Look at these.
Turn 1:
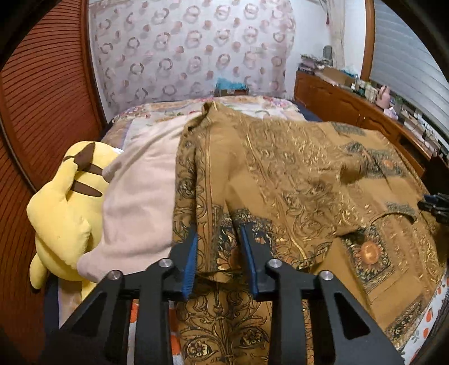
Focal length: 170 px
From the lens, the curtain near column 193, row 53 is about 51.4 in away.
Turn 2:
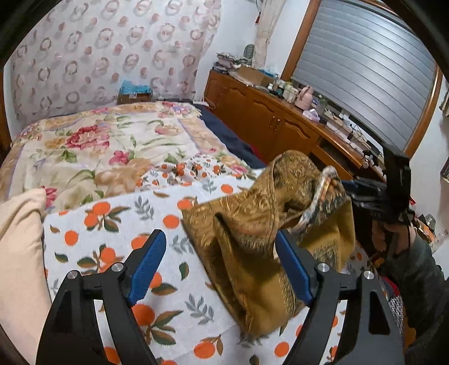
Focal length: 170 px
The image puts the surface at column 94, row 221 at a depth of 6.5 in.
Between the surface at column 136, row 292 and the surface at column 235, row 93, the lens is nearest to the surface at column 136, row 292.
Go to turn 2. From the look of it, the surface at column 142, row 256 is 3.2 in from the camera.
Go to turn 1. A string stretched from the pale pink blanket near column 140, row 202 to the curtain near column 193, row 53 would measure 70.1 in.
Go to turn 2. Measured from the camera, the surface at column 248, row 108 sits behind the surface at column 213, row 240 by 48.3 in.
